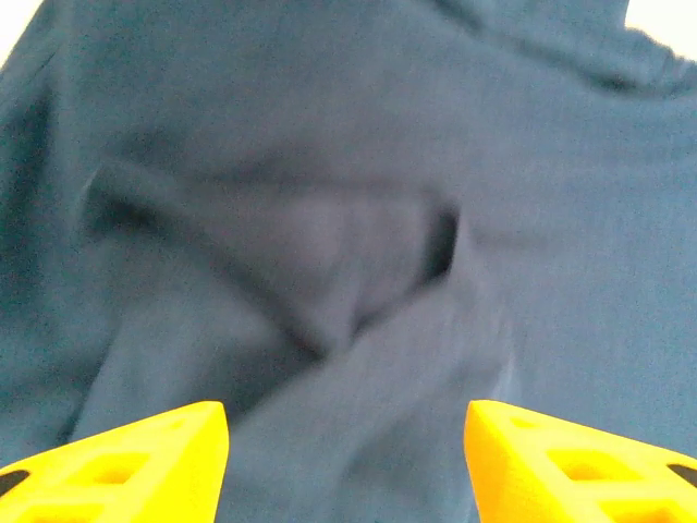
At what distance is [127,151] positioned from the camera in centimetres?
13.1

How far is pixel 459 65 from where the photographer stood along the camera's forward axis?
157 millimetres

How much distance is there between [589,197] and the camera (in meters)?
0.18

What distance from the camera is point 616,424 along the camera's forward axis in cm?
18.9

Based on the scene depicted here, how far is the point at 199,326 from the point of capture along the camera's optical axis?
0.462 ft

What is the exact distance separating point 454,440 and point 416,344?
0.04 metres

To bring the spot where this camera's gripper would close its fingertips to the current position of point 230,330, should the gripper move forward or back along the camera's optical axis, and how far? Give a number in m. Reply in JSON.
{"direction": "forward", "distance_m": 0.051}

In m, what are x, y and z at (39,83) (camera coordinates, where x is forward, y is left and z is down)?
(0.124, 0.089, -0.053)

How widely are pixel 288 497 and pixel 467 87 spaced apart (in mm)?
164

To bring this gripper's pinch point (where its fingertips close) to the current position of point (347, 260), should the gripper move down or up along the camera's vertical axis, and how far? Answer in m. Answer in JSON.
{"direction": "up", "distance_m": 0.036}

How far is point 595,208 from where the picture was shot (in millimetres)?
177

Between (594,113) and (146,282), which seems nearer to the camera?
(146,282)

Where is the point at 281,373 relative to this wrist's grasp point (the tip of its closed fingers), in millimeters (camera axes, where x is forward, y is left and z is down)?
(56, 22, 3)

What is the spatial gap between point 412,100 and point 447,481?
0.482 ft

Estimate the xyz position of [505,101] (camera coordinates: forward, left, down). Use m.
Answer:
(0.163, -0.063, -0.062)

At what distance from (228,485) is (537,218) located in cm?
15.3

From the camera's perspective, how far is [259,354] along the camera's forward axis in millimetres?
146

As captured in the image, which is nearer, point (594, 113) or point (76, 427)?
point (76, 427)

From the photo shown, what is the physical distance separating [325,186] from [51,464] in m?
0.11

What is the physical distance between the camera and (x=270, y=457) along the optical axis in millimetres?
150

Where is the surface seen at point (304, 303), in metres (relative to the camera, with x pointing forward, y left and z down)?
(0.149, 0.013, 0.014)

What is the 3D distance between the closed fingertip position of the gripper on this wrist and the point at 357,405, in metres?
0.07

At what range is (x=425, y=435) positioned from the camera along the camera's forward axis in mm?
165

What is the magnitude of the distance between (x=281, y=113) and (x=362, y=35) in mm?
40

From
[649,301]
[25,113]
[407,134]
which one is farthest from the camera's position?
[649,301]

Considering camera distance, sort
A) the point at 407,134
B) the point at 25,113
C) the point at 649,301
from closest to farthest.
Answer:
the point at 25,113, the point at 407,134, the point at 649,301

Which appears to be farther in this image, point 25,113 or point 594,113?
point 594,113
